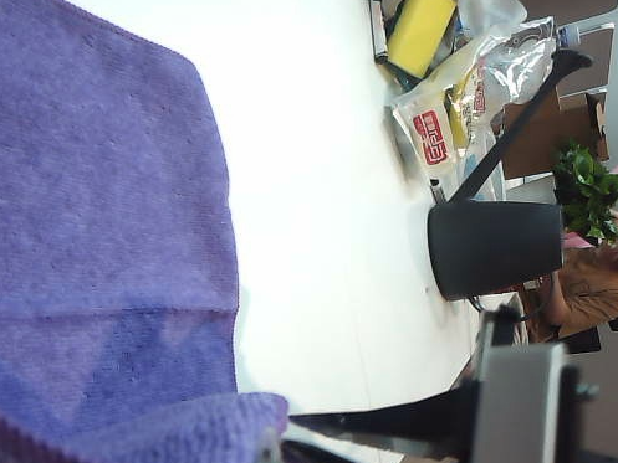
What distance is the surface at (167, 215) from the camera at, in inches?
12.6
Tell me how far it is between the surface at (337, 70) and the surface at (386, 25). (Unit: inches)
6.9
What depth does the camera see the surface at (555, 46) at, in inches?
30.7
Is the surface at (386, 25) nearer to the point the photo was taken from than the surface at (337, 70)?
no
